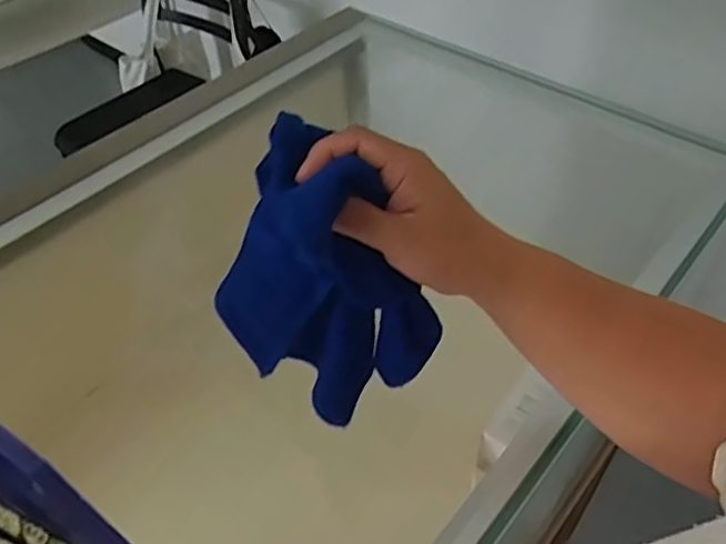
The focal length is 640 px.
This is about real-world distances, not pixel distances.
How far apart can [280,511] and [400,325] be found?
293mm

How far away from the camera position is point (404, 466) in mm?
579

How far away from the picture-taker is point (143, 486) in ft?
1.94

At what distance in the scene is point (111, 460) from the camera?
1.946 feet

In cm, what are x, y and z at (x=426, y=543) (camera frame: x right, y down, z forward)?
(5.8, 24.5, 57.6)

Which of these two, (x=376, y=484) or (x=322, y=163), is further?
(x=376, y=484)

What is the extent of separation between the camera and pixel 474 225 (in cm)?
35.1

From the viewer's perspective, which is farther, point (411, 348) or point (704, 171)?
point (704, 171)

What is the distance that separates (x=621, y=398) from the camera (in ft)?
1.20

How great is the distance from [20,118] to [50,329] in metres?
1.69

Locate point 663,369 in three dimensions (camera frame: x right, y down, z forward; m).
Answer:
(0.165, 0.053, 0.350)

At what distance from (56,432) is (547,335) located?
0.46 meters

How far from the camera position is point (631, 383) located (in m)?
0.36

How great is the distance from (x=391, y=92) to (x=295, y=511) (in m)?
0.54

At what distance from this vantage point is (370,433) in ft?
1.90

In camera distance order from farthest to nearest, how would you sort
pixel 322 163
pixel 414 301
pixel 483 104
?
pixel 483 104 > pixel 414 301 > pixel 322 163

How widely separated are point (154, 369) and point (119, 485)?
11.0cm

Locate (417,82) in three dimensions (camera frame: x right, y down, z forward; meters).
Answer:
(0.070, -0.241, 0.814)

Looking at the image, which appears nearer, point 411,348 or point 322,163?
point 322,163

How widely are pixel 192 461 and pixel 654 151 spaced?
0.56m

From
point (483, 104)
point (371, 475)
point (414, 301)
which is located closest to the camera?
point (414, 301)

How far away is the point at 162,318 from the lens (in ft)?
1.96

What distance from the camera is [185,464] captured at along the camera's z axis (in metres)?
0.59
